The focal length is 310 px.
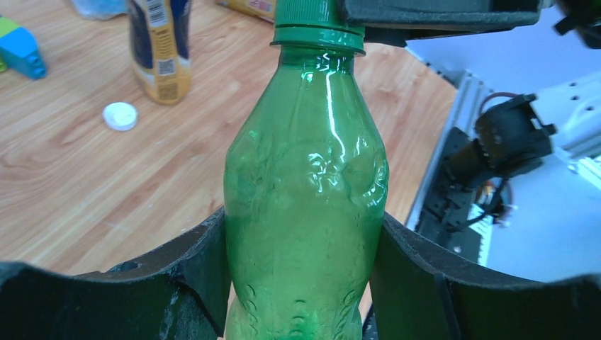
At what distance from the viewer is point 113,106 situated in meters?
0.325

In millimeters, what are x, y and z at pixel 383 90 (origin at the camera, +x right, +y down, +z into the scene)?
(133, -142, 528)

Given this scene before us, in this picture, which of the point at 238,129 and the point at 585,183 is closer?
the point at 238,129

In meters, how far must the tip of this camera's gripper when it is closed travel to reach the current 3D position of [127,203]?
0.227

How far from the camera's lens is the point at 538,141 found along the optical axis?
0.356 meters

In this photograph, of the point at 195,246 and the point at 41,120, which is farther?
the point at 41,120

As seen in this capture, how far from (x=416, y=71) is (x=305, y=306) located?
1.941 feet

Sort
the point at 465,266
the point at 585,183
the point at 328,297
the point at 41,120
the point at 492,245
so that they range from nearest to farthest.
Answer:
the point at 465,266 → the point at 328,297 → the point at 41,120 → the point at 492,245 → the point at 585,183

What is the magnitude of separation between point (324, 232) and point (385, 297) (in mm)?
38

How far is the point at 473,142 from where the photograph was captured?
0.442 meters

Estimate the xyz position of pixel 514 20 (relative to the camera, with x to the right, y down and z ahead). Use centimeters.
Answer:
(7.1, -5.2, 10.2)

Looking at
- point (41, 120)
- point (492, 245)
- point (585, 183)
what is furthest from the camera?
point (585, 183)

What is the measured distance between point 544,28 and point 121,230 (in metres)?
0.748

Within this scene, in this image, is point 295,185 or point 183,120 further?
point 183,120

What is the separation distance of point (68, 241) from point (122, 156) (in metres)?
0.093

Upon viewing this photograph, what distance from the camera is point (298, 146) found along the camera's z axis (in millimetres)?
93

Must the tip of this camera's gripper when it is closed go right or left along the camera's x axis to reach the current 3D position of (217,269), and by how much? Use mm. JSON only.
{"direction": "left", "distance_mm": 29}

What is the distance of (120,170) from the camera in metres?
0.308

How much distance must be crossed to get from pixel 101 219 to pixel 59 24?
0.253 m

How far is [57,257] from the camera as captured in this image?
0.841 feet

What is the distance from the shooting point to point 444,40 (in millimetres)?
656

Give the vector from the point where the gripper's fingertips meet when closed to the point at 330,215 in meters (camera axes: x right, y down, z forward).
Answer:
(0.009, -0.004, -0.055)

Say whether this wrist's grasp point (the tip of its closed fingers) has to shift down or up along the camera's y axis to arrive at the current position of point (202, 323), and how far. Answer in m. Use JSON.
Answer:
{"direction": "down", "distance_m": 0.027}

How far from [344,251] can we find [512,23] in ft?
0.314

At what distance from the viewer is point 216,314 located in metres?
0.104

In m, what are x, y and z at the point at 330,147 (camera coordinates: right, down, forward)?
(0.007, -0.008, 0.094)

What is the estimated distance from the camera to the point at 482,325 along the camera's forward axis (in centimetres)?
5.6
